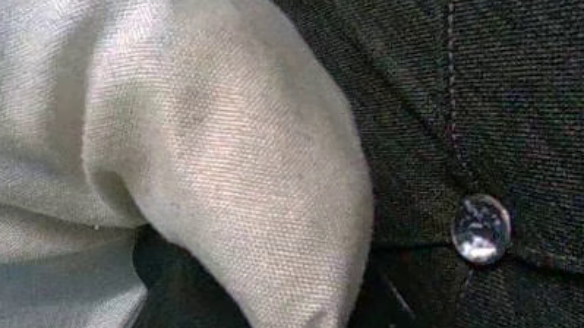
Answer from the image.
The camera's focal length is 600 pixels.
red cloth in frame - 0
